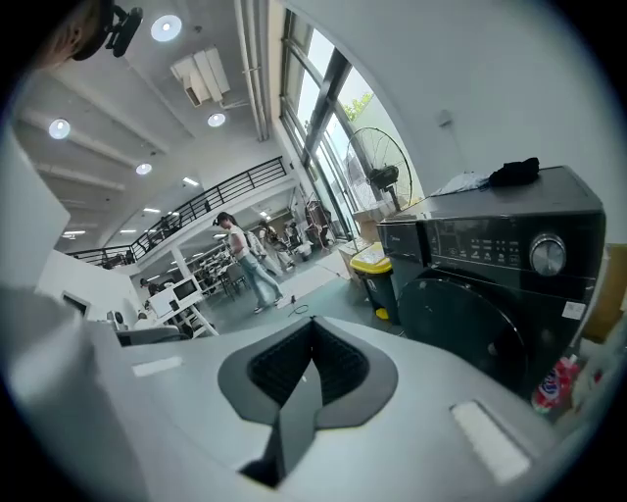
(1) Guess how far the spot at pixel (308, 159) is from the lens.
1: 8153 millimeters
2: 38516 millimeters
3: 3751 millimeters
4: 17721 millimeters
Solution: 3
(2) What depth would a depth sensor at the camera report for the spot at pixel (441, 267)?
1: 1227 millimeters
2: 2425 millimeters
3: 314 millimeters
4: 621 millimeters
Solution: 3
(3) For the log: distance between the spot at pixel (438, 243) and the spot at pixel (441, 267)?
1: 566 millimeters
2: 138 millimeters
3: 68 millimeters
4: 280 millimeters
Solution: 3
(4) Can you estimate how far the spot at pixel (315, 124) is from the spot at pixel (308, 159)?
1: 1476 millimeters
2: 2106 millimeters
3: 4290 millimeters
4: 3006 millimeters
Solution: 1
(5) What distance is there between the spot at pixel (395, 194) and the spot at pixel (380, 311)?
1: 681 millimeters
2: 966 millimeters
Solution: 2
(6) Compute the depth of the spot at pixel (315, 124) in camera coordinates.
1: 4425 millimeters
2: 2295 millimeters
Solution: 2
